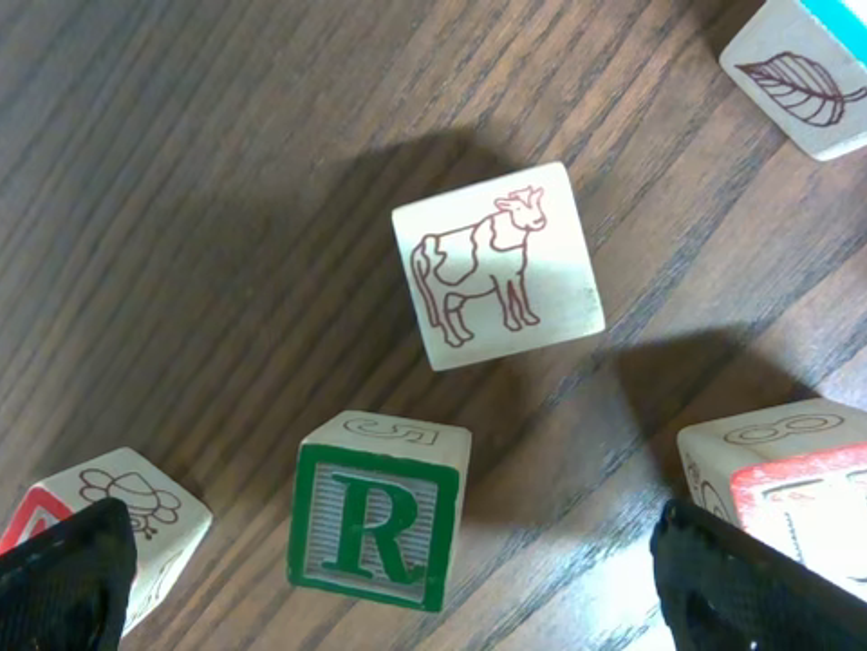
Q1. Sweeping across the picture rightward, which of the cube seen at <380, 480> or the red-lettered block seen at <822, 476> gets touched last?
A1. The red-lettered block

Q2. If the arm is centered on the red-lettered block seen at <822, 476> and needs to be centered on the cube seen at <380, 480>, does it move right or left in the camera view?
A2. Left

